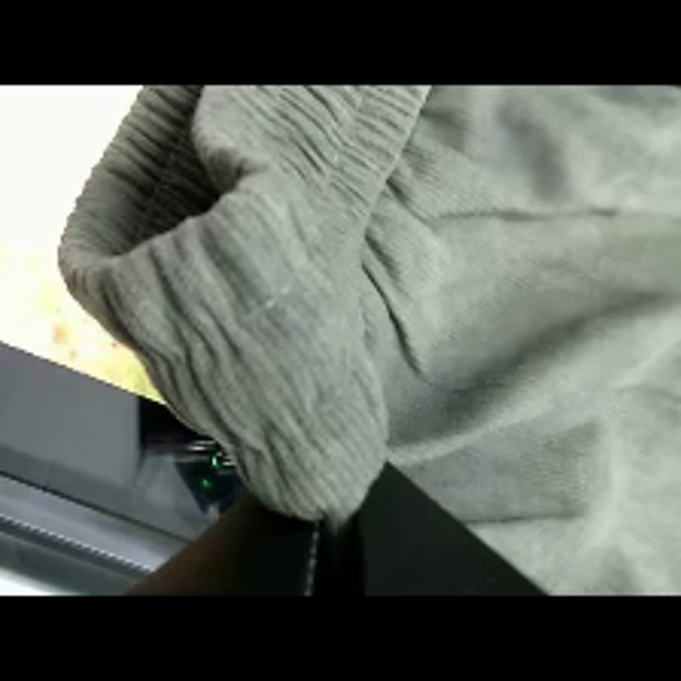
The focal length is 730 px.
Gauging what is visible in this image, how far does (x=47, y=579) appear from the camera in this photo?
236 mm

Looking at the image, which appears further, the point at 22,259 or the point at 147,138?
the point at 22,259

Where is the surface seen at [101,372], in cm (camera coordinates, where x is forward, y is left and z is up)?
(22.8, 6.7, -0.6)

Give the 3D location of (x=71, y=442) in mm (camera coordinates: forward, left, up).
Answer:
(234, 79, -29)

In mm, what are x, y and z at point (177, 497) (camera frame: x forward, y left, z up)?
(237, 45, -47)

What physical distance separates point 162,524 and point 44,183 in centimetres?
11.4

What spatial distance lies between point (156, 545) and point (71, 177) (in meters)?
0.120

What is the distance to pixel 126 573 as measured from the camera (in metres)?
0.238

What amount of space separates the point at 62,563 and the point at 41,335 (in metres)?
0.074

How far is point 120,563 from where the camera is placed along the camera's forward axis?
0.779ft

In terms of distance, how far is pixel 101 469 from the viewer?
0.235m

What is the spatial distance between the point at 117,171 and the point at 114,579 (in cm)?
16.6

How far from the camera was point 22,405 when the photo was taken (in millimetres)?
231

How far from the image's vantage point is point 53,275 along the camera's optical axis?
0.225 metres

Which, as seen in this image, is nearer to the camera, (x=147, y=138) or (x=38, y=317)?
(x=147, y=138)

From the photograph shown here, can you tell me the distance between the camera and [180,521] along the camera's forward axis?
0.782 feet

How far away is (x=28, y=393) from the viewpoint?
23.1 cm

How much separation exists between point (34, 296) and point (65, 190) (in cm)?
3.4

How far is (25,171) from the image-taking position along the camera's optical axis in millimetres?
222

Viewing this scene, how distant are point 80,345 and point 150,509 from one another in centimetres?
5.8

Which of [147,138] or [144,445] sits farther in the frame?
[144,445]
